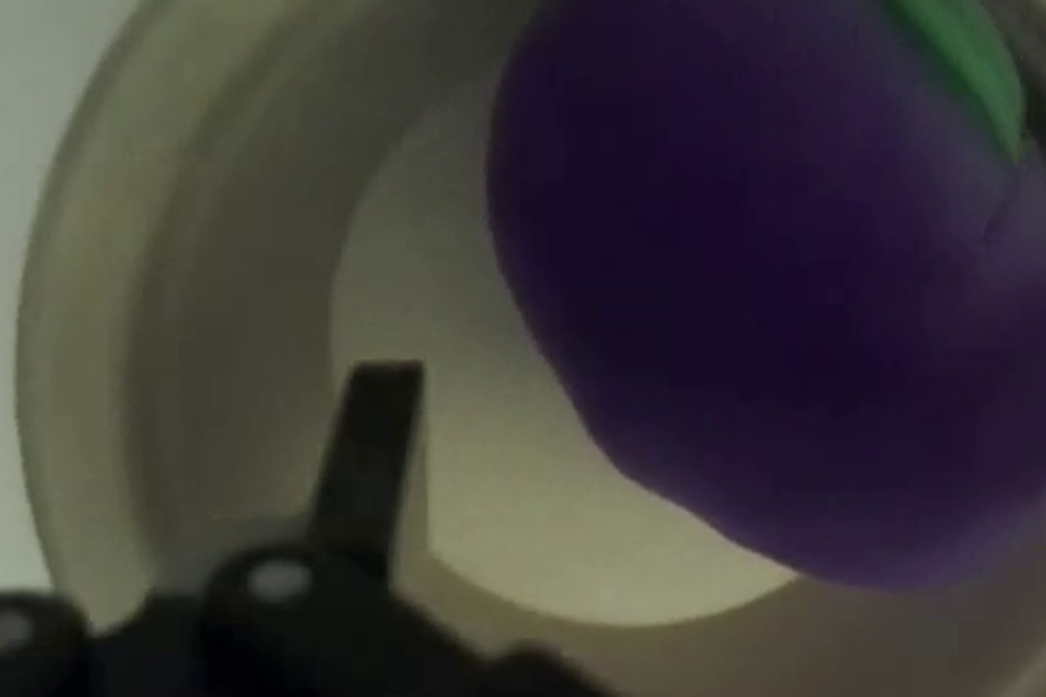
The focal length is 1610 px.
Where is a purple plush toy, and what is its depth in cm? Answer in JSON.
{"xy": [777, 198], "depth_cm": 16.9}
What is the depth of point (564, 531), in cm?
23.6
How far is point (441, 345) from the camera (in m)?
0.228
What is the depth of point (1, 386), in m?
0.230
